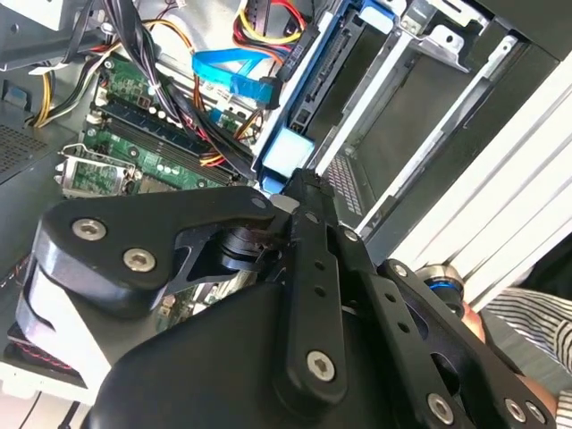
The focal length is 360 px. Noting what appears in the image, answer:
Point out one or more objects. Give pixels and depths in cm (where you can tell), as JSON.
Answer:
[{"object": "blue cable", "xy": [233, 77]}, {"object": "disk", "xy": [288, 153], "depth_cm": 20.8}]

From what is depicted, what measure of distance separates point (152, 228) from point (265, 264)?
4.0cm

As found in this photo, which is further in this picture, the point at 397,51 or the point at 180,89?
the point at 180,89

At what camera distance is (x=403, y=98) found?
30.2 centimetres

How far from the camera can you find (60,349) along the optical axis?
71 millimetres

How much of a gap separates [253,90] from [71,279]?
0.12 metres

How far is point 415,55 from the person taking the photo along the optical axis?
317 mm

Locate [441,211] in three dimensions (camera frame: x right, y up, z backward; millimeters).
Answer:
(181, 2, -409)

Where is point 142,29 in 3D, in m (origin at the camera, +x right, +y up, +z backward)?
(-0.097, 0.125, -0.240)

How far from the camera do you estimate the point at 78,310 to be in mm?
64

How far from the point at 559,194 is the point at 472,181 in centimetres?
10.2

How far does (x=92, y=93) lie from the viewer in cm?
33.6

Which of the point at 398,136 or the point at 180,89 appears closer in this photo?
the point at 398,136

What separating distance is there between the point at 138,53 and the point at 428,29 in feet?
0.63

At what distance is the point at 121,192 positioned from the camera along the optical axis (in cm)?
38.1

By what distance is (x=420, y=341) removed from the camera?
0.08m

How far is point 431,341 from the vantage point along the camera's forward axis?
102 mm

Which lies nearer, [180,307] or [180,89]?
[180,89]
